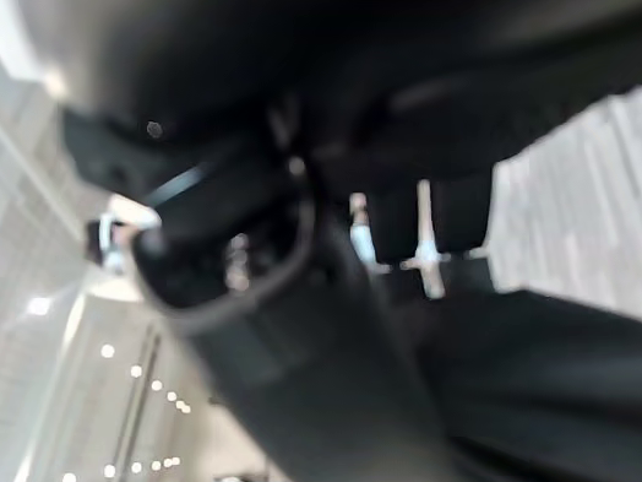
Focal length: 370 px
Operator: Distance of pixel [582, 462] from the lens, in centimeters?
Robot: 8.7 centimeters.
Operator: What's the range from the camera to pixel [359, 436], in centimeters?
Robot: 8.5 centimeters.
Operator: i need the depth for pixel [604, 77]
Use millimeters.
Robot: 63 millimeters.
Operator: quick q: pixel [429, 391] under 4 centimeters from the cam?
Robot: No.
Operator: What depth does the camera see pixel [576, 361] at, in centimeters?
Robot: 9.6 centimeters.
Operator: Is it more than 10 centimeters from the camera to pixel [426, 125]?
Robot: No.
